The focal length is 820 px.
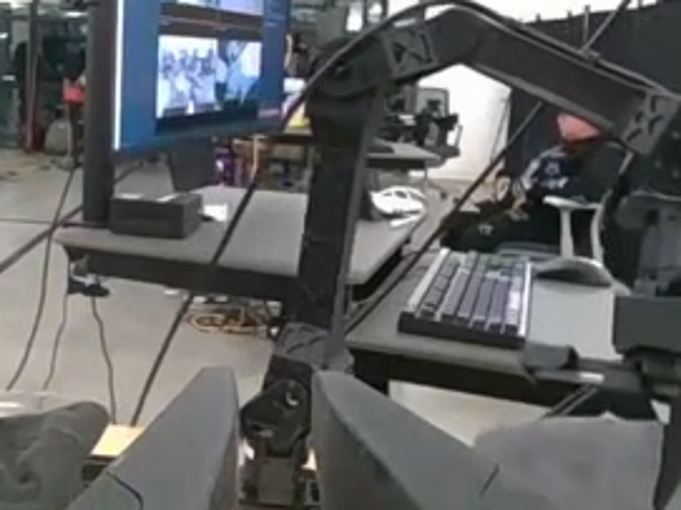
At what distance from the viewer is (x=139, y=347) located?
349.2 centimetres

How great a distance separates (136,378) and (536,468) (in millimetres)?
2768

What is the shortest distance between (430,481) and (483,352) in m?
0.988

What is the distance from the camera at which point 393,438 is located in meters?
0.085

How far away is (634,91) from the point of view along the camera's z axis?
0.591 metres

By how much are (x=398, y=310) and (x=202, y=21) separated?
1.818ft

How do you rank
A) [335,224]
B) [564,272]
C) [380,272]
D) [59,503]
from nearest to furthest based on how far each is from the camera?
1. [59,503]
2. [335,224]
3. [380,272]
4. [564,272]

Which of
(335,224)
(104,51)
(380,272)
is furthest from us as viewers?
(380,272)

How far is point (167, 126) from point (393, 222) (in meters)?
0.444

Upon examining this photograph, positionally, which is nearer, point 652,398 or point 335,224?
point 652,398

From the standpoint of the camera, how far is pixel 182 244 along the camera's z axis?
116.7cm

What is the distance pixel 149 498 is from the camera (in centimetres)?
6.8

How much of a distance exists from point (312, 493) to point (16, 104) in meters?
5.975

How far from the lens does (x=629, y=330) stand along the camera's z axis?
571 millimetres

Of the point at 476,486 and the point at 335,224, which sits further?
the point at 335,224

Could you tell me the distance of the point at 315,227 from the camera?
679 millimetres

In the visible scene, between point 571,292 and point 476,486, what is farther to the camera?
point 571,292

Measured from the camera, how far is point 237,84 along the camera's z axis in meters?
1.468

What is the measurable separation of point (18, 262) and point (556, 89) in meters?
4.635

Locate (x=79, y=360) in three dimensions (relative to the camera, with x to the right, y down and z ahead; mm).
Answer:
(-1100, 447, 3298)

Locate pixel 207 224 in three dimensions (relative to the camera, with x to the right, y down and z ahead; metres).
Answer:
(-0.213, -0.047, 1.276)

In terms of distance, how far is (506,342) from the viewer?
3.463 ft

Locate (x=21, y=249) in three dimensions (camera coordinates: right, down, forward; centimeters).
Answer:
(-203.9, -3.0, 494.9)
